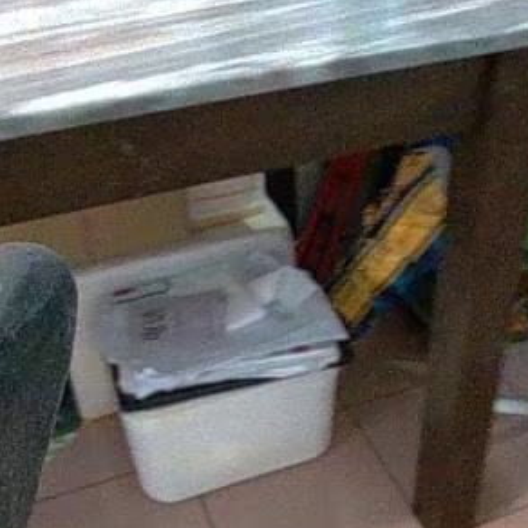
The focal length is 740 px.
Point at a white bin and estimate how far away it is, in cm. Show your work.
Position in the image: (208, 443)
Opposite edges: (135, 459), (331, 418)
Span in pixels = sqrt((331 - 135)^2 + (459 - 418)^2) = 200 px
True span ≈ 28.6 cm
Distance from the camera = focal length * true span / span in pixels = 740 * 28.6 / 200 = 105.8 cm
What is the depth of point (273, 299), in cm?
102.5
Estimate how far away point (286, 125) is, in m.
0.576
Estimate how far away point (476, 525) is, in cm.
101.4
